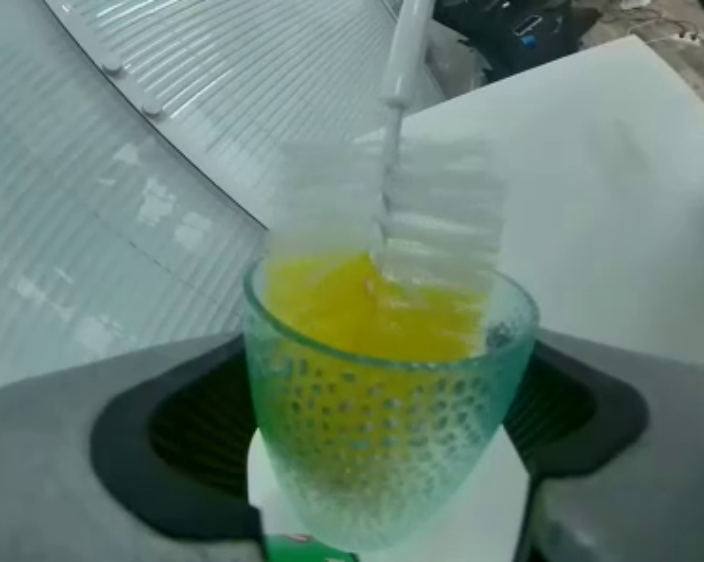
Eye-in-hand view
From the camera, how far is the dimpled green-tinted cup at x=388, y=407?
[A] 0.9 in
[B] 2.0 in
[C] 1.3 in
B
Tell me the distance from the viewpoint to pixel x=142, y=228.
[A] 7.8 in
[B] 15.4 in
B
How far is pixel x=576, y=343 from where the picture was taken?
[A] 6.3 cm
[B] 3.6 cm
A
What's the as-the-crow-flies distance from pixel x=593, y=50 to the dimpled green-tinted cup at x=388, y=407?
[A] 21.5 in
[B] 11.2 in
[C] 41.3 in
A
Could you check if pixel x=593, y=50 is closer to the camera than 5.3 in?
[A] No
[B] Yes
A
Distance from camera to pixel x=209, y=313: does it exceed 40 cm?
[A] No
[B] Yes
B
